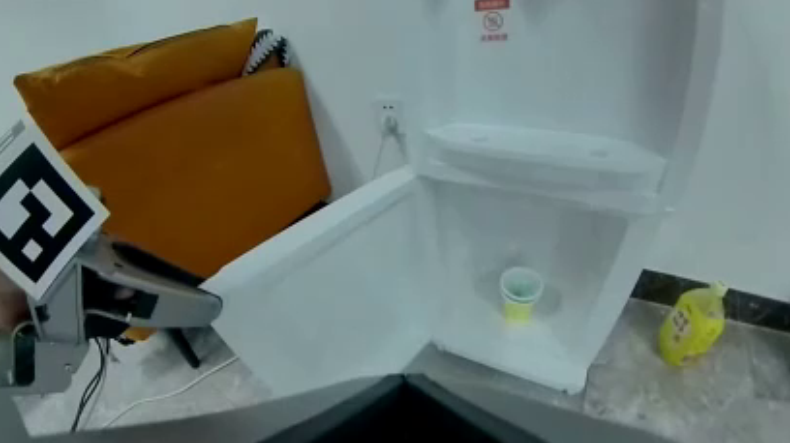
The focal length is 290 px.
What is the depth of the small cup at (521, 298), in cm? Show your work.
Physical span ≈ 10.2 cm
Opposite edges: (521, 267), (521, 322)
Span in the image = 322 − 267 = 55 px
Distance from the camera = focal length × physical span / span in the image = 290 × 10.2 / 55 = 53.8 cm
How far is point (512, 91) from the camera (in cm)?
27.0
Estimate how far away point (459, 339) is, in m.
0.55
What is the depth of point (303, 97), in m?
0.72
